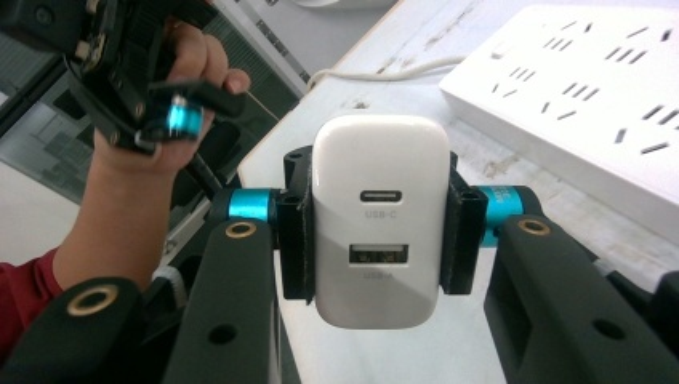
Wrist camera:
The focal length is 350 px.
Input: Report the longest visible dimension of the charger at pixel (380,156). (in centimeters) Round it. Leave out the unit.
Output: 6
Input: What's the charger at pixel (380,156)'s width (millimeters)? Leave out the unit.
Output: 33
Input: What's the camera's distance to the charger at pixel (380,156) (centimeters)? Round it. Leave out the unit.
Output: 9
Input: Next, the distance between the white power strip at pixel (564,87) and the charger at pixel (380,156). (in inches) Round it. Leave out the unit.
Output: 6
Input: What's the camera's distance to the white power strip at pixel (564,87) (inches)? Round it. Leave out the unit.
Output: 7
